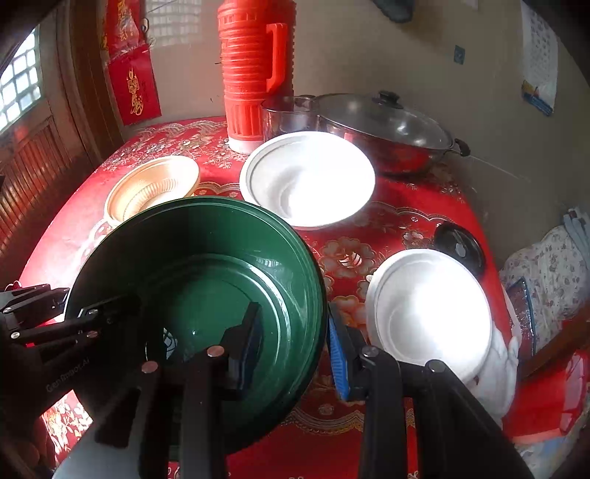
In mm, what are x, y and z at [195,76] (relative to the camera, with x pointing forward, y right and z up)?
(426, -255, 455)

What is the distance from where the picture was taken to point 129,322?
14.5cm

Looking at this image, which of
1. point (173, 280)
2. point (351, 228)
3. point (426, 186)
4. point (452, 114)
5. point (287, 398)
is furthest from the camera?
point (452, 114)

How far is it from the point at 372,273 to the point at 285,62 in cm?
29.5

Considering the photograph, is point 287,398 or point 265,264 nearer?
point 287,398

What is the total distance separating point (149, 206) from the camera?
28.9 centimetres

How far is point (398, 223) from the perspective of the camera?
276 millimetres

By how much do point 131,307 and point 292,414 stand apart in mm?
152

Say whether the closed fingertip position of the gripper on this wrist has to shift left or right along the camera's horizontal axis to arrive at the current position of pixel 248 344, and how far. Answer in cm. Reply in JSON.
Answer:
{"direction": "left", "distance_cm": 1.9}

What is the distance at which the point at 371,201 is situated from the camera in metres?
0.300

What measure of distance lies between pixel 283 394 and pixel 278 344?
0.063 meters

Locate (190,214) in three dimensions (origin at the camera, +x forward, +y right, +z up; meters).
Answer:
(0.166, -0.081, 0.027)

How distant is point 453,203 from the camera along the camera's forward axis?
12.14 inches

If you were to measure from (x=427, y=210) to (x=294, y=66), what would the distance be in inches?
16.81

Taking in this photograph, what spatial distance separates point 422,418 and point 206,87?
685 millimetres

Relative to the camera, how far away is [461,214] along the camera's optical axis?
293mm

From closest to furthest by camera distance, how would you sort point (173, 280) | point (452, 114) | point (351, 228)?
point (173, 280), point (351, 228), point (452, 114)

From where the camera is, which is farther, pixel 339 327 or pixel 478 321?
pixel 478 321

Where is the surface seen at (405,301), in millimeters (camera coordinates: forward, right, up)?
(202, 112, -52)

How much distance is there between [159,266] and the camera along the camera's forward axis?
0.173 metres

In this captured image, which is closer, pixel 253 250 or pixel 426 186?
pixel 253 250

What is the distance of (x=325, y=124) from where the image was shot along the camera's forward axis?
0.302 m

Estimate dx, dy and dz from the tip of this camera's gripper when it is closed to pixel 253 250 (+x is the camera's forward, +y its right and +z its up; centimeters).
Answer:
(4.2, -3.1, 3.5)

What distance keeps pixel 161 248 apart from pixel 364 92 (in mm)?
525

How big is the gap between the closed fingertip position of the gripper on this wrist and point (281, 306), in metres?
0.029

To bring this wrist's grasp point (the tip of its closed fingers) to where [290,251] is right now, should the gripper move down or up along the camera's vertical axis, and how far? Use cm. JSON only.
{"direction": "up", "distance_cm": 3.5}

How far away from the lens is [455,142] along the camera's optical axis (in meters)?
0.303
